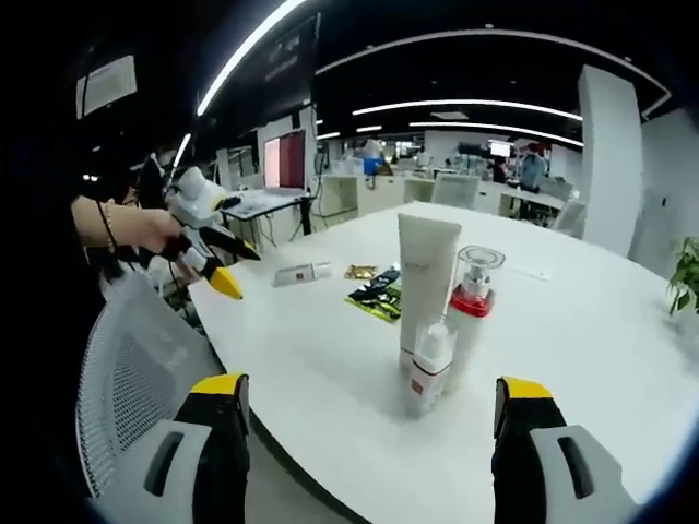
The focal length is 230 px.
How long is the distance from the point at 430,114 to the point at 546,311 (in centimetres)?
593.7

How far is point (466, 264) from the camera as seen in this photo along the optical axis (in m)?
0.178

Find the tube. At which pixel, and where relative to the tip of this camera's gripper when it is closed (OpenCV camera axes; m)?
(427, 278), offset (0.048, -0.050, 0.082)

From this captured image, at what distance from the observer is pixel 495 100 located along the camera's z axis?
3192 mm

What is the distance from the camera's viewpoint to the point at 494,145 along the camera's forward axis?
401.0cm

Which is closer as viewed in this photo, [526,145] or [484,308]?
[484,308]

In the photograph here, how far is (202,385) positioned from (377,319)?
0.307 metres

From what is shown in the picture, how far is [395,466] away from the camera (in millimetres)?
161

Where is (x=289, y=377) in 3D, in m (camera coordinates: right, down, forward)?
(-0.095, 0.135, 0.268)

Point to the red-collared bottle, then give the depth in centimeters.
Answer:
(473, 300), 18.0 centimeters

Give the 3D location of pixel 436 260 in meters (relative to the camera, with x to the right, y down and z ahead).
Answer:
(0.065, -0.011, 0.198)

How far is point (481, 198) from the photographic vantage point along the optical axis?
82.81 inches

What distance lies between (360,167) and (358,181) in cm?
26.3

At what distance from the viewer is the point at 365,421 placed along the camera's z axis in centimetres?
21.1

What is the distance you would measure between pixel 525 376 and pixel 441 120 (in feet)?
20.303

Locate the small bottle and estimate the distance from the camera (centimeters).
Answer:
[429,371], 17.1 centimeters

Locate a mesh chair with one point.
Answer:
[131,371]

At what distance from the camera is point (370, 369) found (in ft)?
0.913

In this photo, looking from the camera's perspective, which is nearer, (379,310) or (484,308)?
(484,308)

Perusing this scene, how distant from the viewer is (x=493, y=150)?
13.301ft

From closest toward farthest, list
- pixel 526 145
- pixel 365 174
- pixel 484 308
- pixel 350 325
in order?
pixel 484 308 < pixel 350 325 < pixel 365 174 < pixel 526 145
